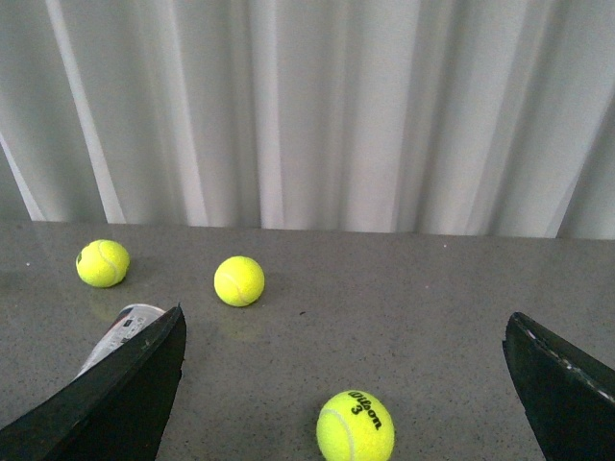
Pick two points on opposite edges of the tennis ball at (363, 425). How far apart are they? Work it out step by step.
Actual size ≈ 6.7 cm
Endpoints: (316, 425), (393, 425)
Size in the image = 393 - 316 = 77 px
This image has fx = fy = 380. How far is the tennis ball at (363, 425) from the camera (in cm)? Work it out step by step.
Distance = focal length × actual size / size in the image = 380 × 6.7 / 77 = 33.1 cm
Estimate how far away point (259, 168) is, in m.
0.66
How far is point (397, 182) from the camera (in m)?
0.67
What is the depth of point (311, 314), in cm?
51.1
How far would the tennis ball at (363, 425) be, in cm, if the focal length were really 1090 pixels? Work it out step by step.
Distance = focal length × actual size / size in the image = 1090 × 6.7 / 77 = 94.8 cm
